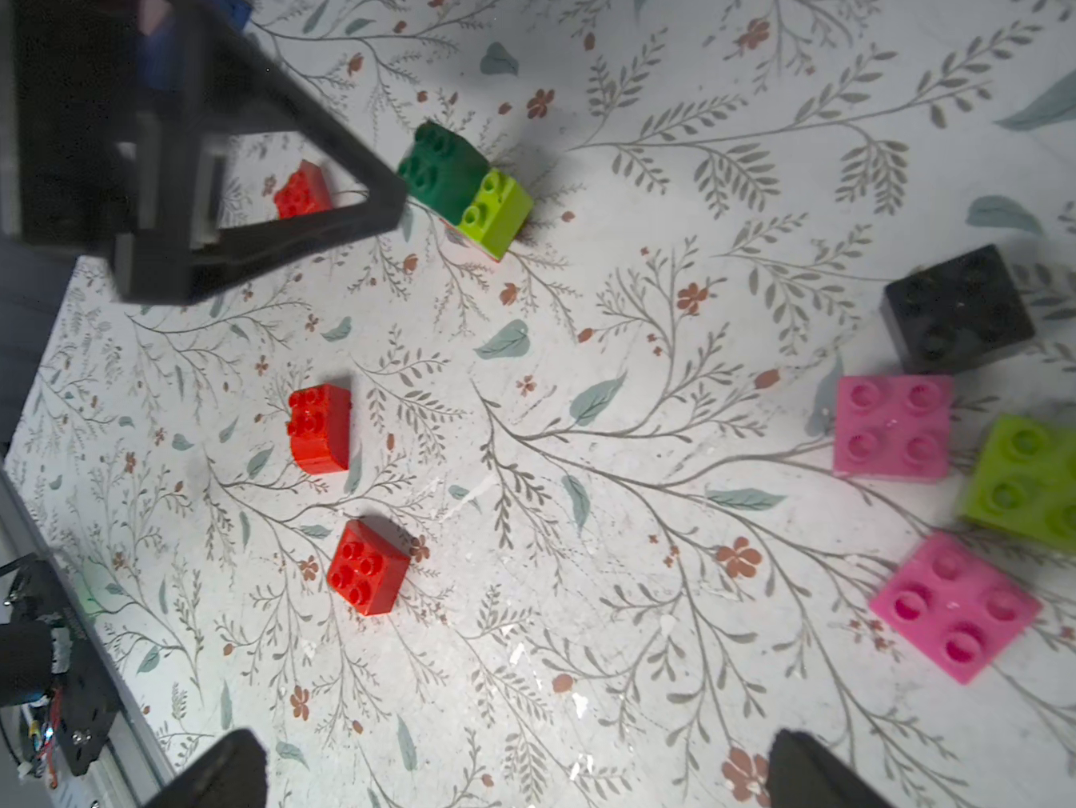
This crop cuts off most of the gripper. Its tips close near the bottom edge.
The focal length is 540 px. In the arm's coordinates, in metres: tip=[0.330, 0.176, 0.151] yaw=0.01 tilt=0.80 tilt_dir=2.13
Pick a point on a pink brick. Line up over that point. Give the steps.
Pink brick: pixel (954, 606)
Spot straight below the gripper: (691, 656)
Offset right in the picture ≈ 0.084 m
Offset up in the picture ≈ 0.022 m
Picture right, in the arm's axes = (cos(yaw), sin(yaw)) = (cos(0.01), sin(0.01)) = (1.000, 0.010)
Picture up, in the arm's axes = (-sin(yaw), cos(yaw)) = (-0.010, 1.000)
Move = offset right × picture right + offset up × picture up = 0.084 × (1.000, 0.010) + 0.022 × (-0.010, 1.000) = (0.084, 0.023) m
Goal = tip + move = (0.330, 0.176) + (0.084, 0.023) = (0.414, 0.199) m
Length of the move = √(0.084² + 0.023²) = 0.087 m
Lined up to begin with (within 0.02 m)? 0.087 ≥ 0.02, so no
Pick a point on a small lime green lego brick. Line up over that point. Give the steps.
Small lime green lego brick: pixel (1050, 479)
Spot straight below the gripper: (691, 656)
Offset right in the picture ≈ 0.111 m
Offset up in the picture ≈ 0.057 m
Picture right, in the arm's axes = (cos(yaw), sin(yaw)) = (cos(0.01), sin(0.01)) = (1.000, 0.010)
Picture up, in the arm's axes = (-sin(yaw), cos(yaw)) = (-0.010, 1.000)
Move = offset right × picture right + offset up × picture up = 0.111 × (1.000, 0.010) + 0.057 × (-0.010, 1.000) = (0.110, 0.058) m
Goal = tip + move = (0.330, 0.176) + (0.110, 0.058) = (0.440, 0.234) m
Length of the move = √(0.110² + 0.058²) = 0.124 m
Lined up to begin with (within 0.02 m)? 0.124 ≥ 0.02, so no
